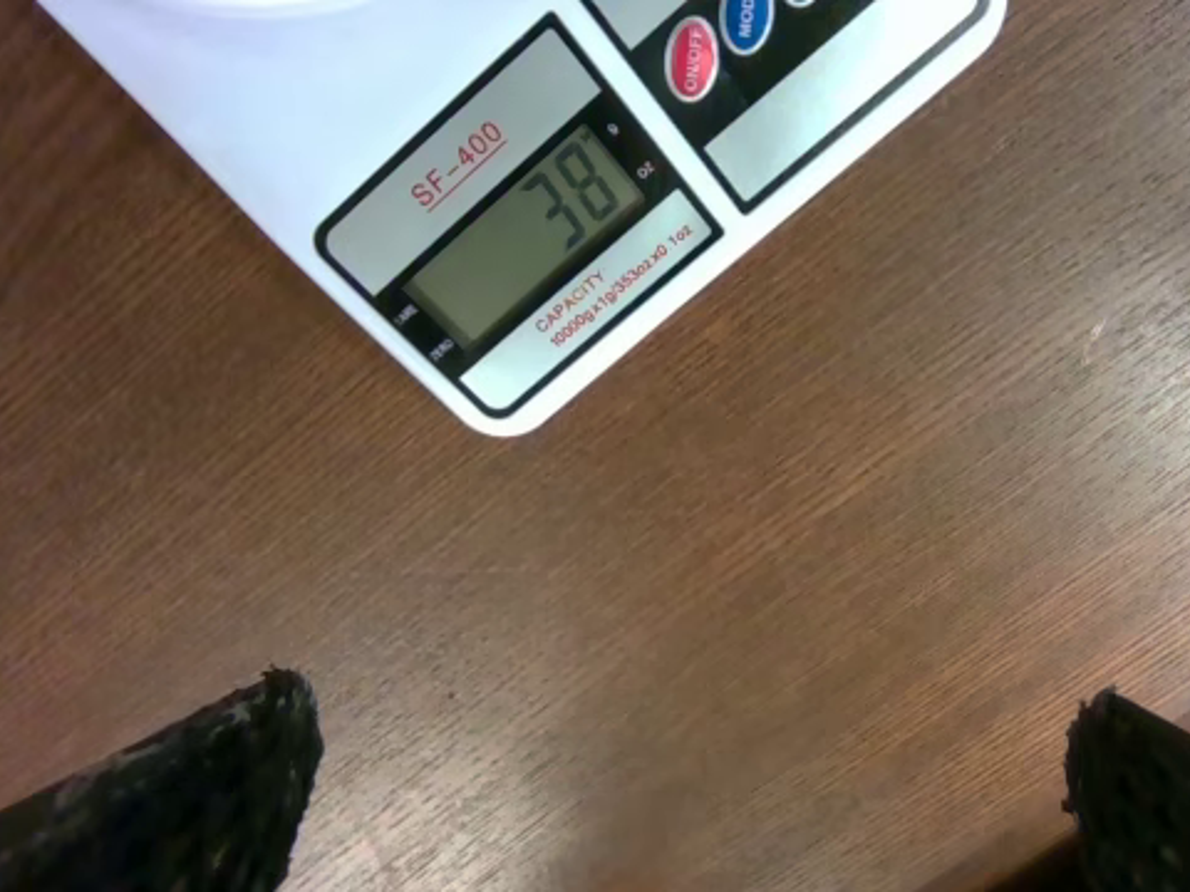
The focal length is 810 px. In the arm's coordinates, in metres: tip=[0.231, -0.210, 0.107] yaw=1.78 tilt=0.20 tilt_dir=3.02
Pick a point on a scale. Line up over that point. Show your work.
Scale: pixel (511, 162)
Where the gripper would land: (675, 455)
Offset right in the picture ≈ -0.034 m
Offset up in the picture ≈ 0.070 m
Picture right, in the arm's axes = (cos(yaw), sin(yaw)) = (cos(1.78), sin(1.78)) = (-0.208, 0.978)
Picture up, in the arm's axes = (-sin(yaw), cos(yaw)) = (-0.978, -0.208)
Move = offset right × picture right + offset up × picture up = -0.034 × (-0.208, 0.978) + 0.070 × (-0.978, -0.208) = (-0.061, -0.048) m
New position = tip + move = (0.231, -0.210) + (-0.061, -0.048) = (0.170, -0.258) m
Length of the move = √((-0.061)² + (-0.048)²) = 0.078 m
Lined up to begin with (within 0.02 m)? 0.078 ≥ 0.02, so no
